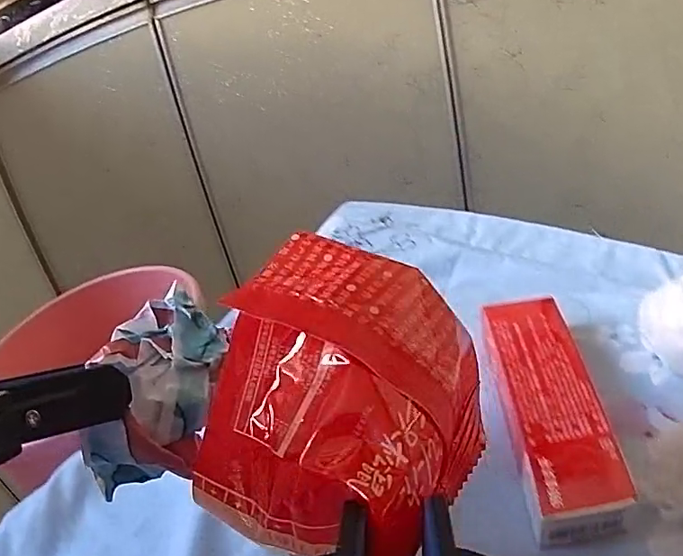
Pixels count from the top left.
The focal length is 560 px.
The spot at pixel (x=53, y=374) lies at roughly 167 mm from the camera.
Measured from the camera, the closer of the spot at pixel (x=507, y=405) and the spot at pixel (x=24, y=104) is the spot at pixel (x=507, y=405).
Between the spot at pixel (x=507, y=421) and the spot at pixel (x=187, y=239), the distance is 762 mm.
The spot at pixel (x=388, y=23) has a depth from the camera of 705 mm.
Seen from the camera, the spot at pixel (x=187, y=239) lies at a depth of 918 mm.
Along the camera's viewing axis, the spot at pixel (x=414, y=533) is 116 mm out.
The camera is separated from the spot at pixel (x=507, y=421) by 250 mm.
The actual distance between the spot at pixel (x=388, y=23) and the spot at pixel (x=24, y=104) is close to 604 mm.
